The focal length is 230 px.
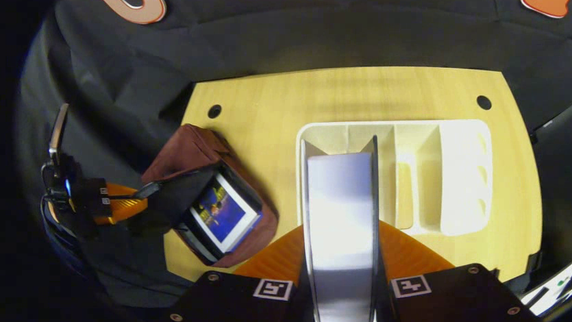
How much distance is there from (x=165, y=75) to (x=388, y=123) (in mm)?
764

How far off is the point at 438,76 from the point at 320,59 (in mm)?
369

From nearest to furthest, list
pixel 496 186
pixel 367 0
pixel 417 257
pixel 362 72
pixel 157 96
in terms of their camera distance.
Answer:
pixel 417 257
pixel 367 0
pixel 496 186
pixel 362 72
pixel 157 96

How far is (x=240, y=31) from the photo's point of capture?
0.416 metres

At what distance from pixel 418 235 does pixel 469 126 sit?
303mm

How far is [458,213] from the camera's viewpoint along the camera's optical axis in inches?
10.82

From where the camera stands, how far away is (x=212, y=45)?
1.603ft

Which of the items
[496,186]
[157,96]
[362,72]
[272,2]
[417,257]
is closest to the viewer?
[417,257]

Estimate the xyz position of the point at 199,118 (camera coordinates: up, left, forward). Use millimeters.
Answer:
(156, 315, 732)

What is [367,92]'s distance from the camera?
564 millimetres

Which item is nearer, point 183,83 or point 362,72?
point 362,72

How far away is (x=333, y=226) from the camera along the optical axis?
0.352ft

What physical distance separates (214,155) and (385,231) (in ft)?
1.549

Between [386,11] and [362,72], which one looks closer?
[386,11]

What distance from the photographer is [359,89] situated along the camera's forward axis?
57.5 cm

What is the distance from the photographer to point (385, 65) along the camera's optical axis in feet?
1.714

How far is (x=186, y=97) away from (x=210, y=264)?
68.4 centimetres

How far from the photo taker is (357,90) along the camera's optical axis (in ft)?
1.885

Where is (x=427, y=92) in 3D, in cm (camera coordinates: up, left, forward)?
(21.4, -39.5, 50.4)

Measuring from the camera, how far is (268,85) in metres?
0.677

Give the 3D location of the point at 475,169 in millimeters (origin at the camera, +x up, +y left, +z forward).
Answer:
(-29, -317, 276)

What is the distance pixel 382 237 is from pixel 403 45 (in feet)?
1.668

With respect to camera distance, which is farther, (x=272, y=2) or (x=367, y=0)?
(x=272, y=2)
